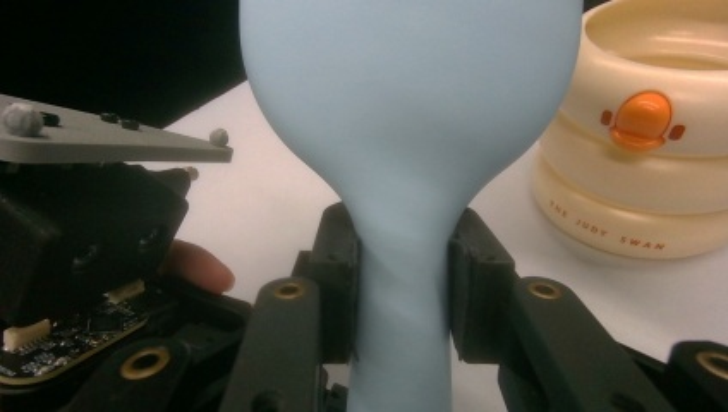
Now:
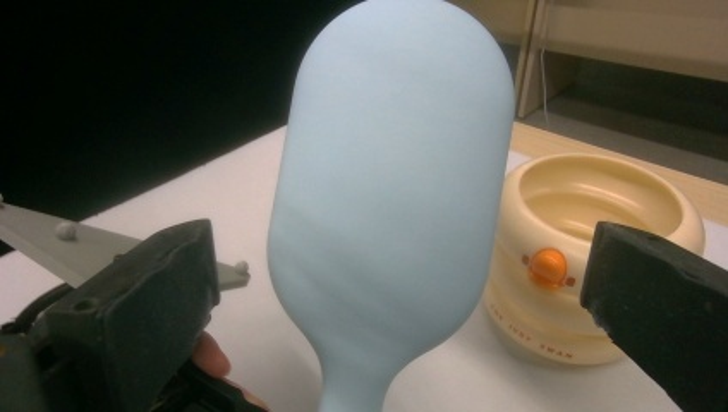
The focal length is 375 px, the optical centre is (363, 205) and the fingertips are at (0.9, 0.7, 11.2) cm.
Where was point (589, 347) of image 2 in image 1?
[690, 231]
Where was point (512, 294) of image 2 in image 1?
[580, 179]
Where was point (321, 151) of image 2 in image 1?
out of view
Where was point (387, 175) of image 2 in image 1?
out of view
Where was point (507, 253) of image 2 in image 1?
[573, 122]
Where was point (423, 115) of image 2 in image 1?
out of view
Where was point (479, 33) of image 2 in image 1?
out of view
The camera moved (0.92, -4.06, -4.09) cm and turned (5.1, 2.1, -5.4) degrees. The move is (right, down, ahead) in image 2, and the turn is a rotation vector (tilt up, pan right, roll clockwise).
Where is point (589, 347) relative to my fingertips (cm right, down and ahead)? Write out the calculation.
In image 1: (690, 231)
Lens distortion: small
Corrected for the turn = (690, 231) rotated by (-5.1, -2.1, 5.4) degrees = (665, 293)
Disparity in x = 665 - 589 = 76 px
Pixels from centre = 665 - 363 = 302 px
Depth = (focal length * move right - pixels from centre * move ahead) / disparity = (375 * 0.92 - 302 * (-4.09)) / 76 = (345 - (-1235.18)) / 76 = 1580.18 / 76 = 20.8 cm
Right of the camera ~ 12.7 cm
Down from the camera ~ 8.0 cm
Offset = (right, down, depth) - fingertips = (12.7, 8.0, 20.8) - (0.9, 0.7, 11.2) = (11.8, 7.3, 9.6) cm
Between the fingers? no
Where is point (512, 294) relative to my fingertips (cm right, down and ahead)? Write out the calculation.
In image 1: (580, 179)
Lens distortion: small
Corrected for the turn = (580, 179) rotated by (-5.1, -2.1, 5.4) degrees = (562, 232)
Disparity in y = 232 - 294 = -62 px
Pixels from centre = 232 - 205 = 27 px
Depth = (focal length * move down - pixels from centre * move ahead) / disparity = (375 * (-4.06) - 27 * (-4.09)) / (-62) = (-1522.5 - (-110.43)) / (-62) = -1412.07 / (-62) = 22.8 cm
Right of the camera = (x - centre x) * depth / focal length = (512 - 363) * 22.8 / 375 = 9.1 cm
Down from the camera = (y - centre y) * depth / focal length = (294 - 205) * 22.8 / 375 = 5.4 cm
Offset = (right, down, depth) - fingertips = (9.1, 5.4, 22.8) - (0.9, 0.7, 11.2) = (8.2, 4.7, 11.6) cm
Between the fingers? no
